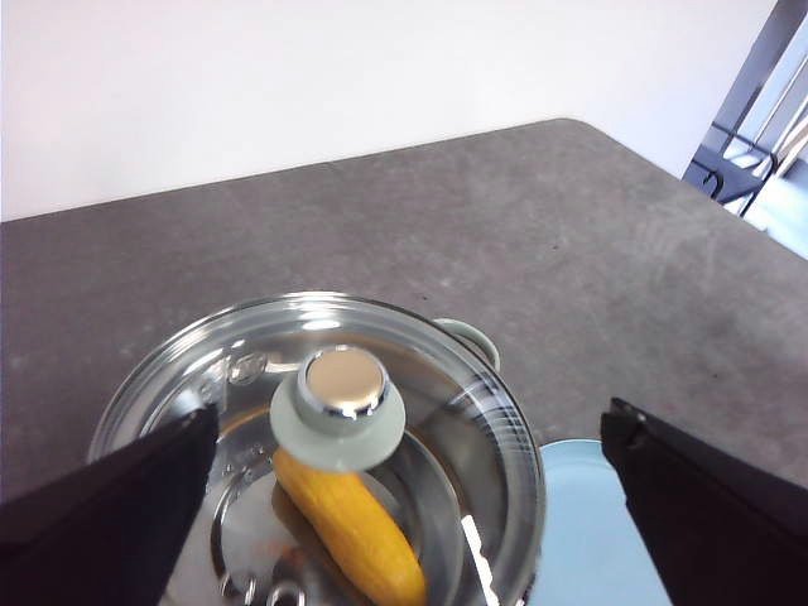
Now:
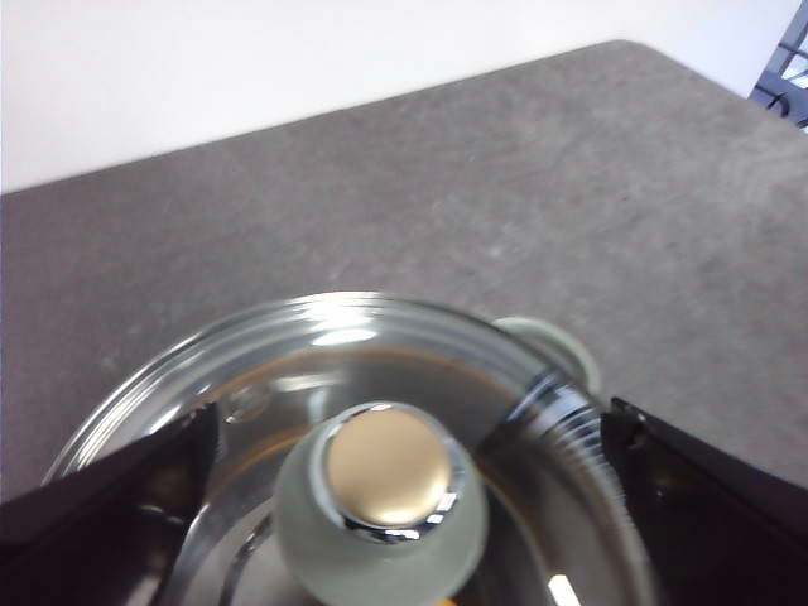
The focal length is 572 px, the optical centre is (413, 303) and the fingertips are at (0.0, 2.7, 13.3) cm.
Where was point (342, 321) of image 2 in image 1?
[318, 313]
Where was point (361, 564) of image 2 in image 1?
[326, 442]
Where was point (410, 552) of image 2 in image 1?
[354, 434]
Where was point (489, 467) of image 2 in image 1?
[424, 435]
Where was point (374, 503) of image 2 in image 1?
[337, 399]
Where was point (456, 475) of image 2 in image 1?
[386, 389]
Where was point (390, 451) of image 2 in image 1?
[348, 374]
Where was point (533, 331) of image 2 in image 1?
[460, 329]
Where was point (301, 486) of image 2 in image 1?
[291, 396]
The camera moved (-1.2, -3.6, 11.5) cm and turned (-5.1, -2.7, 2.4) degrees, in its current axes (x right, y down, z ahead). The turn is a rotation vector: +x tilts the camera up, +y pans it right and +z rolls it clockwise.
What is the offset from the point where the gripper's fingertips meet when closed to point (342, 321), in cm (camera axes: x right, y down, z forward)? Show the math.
Match in image 1: (318, 313)
Lens distortion: small
Corrected for the turn = (318, 313) rotated by (5.1, 2.7, -2.4) degrees = (345, 266)
Disparity in y = 266 - 321 = -55 px
Pixels from centre = 266 - 303 = -37 px
Depth = (focal length · move down - pixels from centre · move ahead) / disparity = (572 · (-3.6) - (-37) · 11.5) / (-55) = (-2059.2 - (-425.5)) / (-55) = -1633.7 / (-55) = 29.7 cm
Right of the camera = (x - centre x) · depth / focal length = (342 - 413) · 29.7 / 572 = -3.7 cm
Down from the camera = (y - centre y) · depth / focal length = (321 - 303) · 29.7 / 572 = 0.9 cm
Offset = (right, down, depth) - fingertips = (-3.7, 0.9, 29.7) - (0.0, 2.7, 13.3) = (-3.7, -1.8, 16.4) cm
Would closing now pinch that exact spot? no
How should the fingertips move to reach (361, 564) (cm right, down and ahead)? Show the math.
Match in image 1: (326, 442)
Lens distortion: small
Corrected for the turn = (326, 442) rotated by (5.1, 2.7, -2.4) degrees = (359, 391)
Disparity in y = 391 - 564 = -173 px
Pixels from centre = 391 - 303 = 88 px
Depth = (focal length · move down - pixels from centre · move ahead) / disparity = (572 · (-3.6) - 88 · 11.5) / (-173) = (-2059.2 - 1012) / (-173) = -3071.2 / (-173) = 17.8 cm
Right of the camera = (x - centre x) · depth / focal length = (361 - 413) · 17.8 / 572 = -1.6 cm
Down from the camera = (y - centre y) · depth / focal length = (564 - 303) · 17.8 / 572 = 8.1 cm
Offset = (right, down, depth) - fingertips = (-1.6, 8.1, 17.8) - (0.0, 2.7, 13.3) = (-1.6, 5.4, 4.5) cm
Would closing now pinch that exact spot? no
